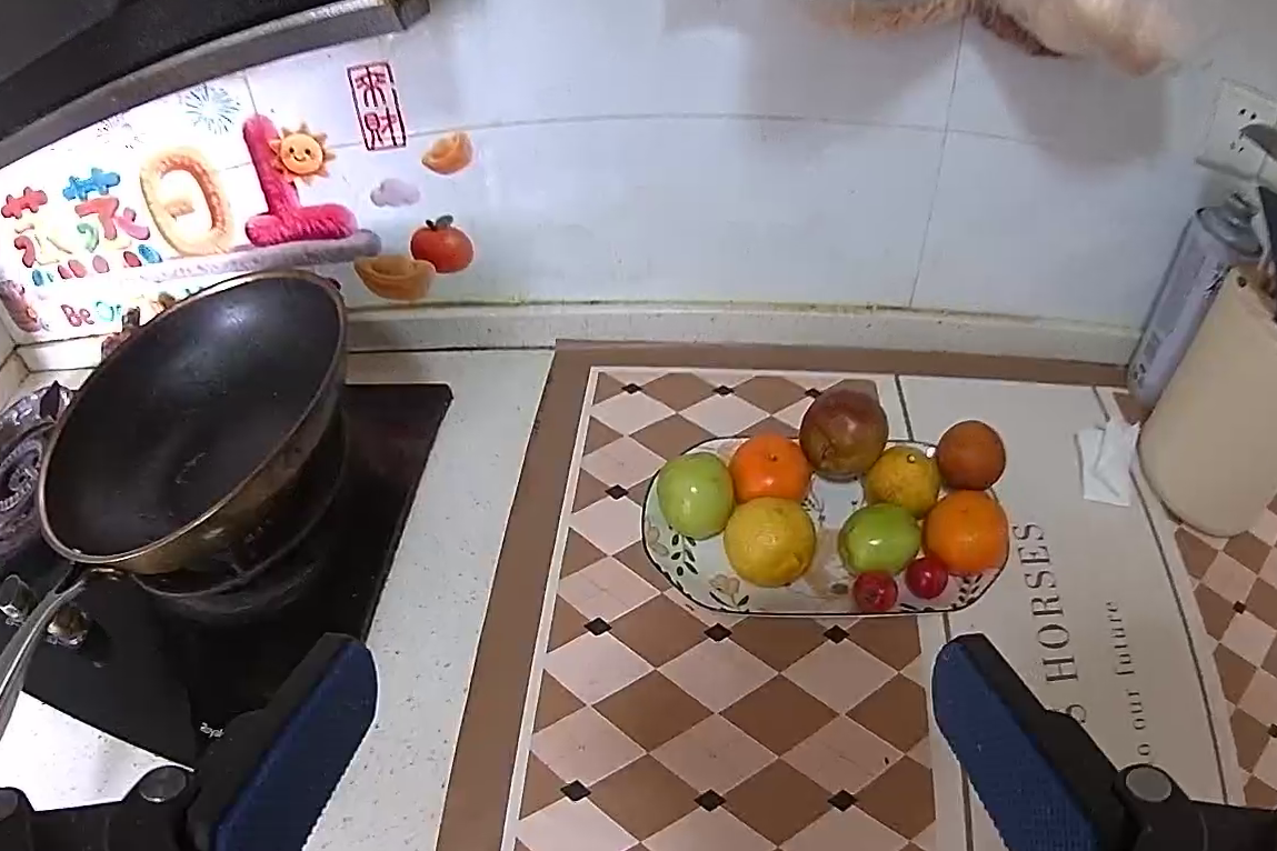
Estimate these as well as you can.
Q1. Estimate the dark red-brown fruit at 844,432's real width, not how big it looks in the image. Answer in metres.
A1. 0.068 metres

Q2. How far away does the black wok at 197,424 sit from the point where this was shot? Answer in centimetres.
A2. 53.9 centimetres

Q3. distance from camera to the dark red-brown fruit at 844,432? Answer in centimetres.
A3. 48.7 centimetres

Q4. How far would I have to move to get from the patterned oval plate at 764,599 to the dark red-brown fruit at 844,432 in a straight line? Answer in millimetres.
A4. 134 millimetres

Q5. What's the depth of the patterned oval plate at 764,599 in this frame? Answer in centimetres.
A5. 46.9 centimetres

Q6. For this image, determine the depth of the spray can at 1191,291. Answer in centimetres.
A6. 48.7 centimetres

